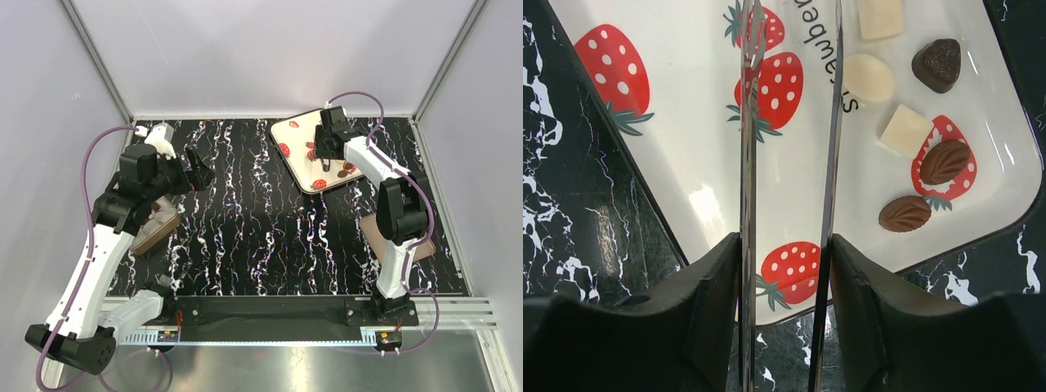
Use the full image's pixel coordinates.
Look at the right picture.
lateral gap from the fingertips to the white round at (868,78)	right: 5.8 centimeters
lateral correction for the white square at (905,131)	right: 8.0 centimeters
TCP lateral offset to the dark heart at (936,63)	right: 9.9 centimeters
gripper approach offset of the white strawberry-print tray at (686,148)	10.2 centimeters
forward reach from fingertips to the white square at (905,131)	9.0 centimeters
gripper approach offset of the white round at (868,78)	12.4 centimeters
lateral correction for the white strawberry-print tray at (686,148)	left
